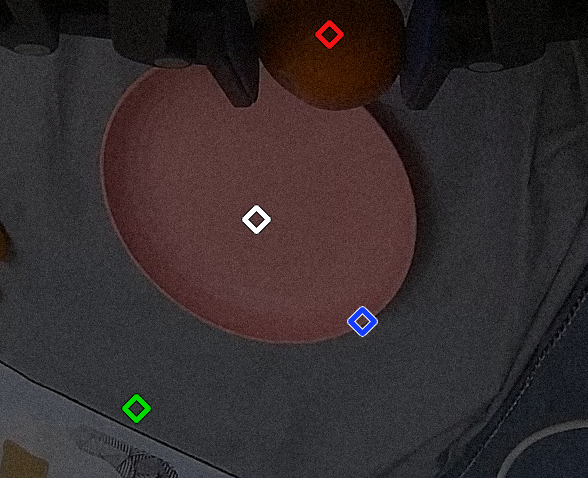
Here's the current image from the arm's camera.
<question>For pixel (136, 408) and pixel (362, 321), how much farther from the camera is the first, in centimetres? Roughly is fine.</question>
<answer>Around 17 centimetres</answer>
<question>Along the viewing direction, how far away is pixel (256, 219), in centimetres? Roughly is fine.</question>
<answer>Around 39 centimetres</answer>
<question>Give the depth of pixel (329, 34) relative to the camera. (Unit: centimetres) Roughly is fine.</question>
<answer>Around 13 centimetres</answer>
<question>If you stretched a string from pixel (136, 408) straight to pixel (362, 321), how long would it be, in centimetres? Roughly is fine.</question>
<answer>Around 27 centimetres</answer>
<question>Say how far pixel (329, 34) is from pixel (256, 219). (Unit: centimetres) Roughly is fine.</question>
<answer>Around 27 centimetres</answer>
